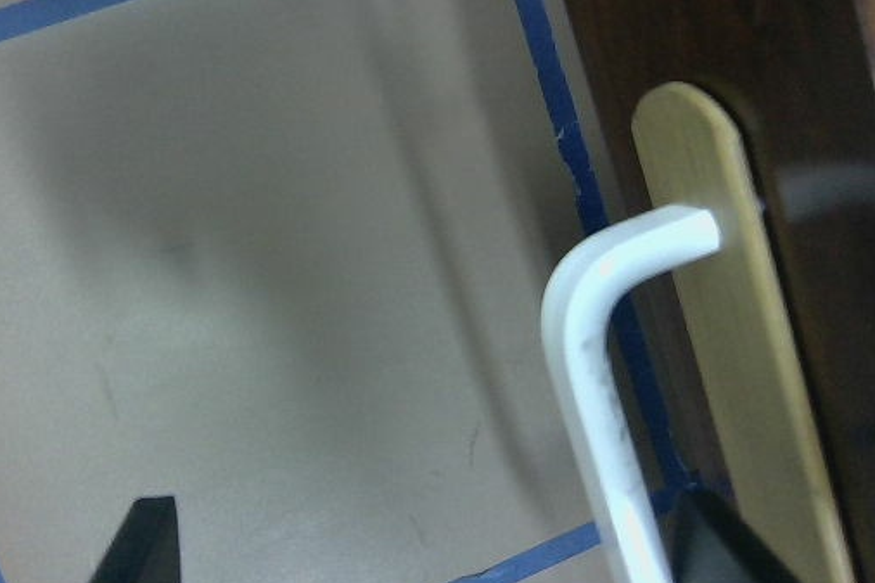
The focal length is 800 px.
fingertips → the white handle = 7.7cm.
